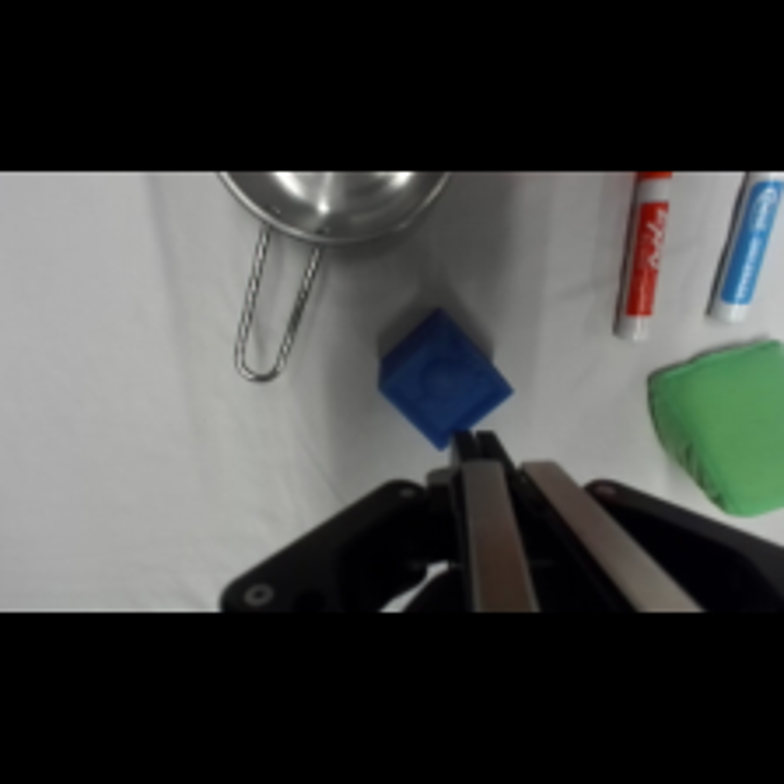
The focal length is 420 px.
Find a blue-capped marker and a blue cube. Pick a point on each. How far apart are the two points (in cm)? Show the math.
Blue-capped marker: pixel (750, 246), depth ≈ 25.6 cm
Blue cube: pixel (446, 372), depth ≈ 24.2 cm
Difference across the image ≈ 20.1 cm
Depth difference = 25.6 - 24.2 = 1.4 cm
Distance = √(difference across the image² + depth difference²) = √(20.1² + 1.4²) = 20.1 cm
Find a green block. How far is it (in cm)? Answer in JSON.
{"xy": [722, 425], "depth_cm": 27.2}
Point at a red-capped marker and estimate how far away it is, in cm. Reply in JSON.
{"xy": [645, 253], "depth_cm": 25.7}
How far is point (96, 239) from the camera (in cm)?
26.2
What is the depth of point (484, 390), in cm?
24.4
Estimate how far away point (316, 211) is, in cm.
25.5
